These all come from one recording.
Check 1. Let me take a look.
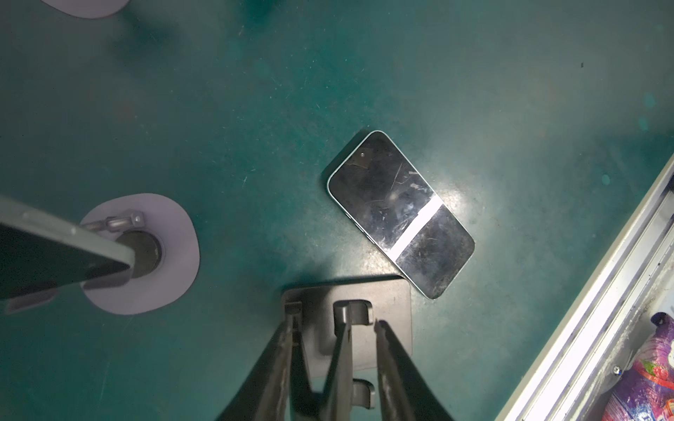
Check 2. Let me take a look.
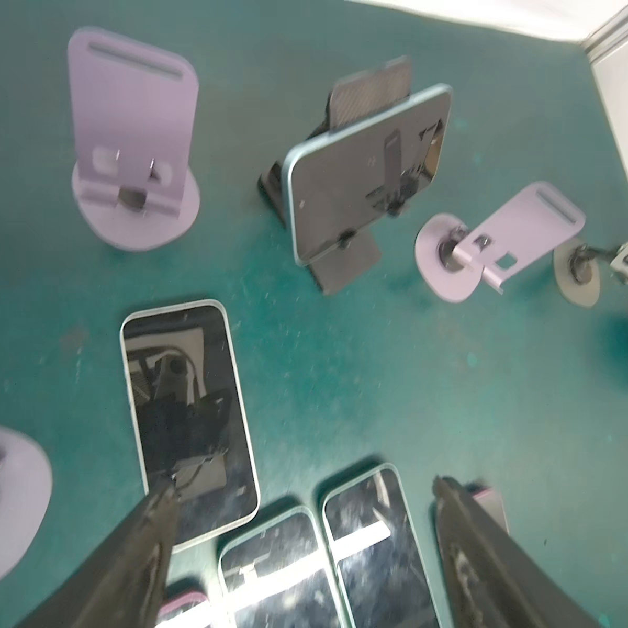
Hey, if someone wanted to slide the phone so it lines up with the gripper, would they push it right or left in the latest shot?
right
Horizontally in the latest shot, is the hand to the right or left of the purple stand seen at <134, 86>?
right
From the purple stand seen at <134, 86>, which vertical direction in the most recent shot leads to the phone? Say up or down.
down
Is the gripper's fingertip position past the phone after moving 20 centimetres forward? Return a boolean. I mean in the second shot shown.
True
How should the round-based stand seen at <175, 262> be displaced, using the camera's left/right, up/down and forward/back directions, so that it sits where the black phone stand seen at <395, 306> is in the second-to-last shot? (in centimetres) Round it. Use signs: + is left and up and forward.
(-18, -4, +3)
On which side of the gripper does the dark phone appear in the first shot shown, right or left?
right
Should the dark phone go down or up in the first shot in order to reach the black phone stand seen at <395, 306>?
down
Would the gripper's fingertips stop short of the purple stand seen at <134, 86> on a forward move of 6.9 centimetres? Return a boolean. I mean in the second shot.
True
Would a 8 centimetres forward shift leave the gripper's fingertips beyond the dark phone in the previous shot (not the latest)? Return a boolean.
False
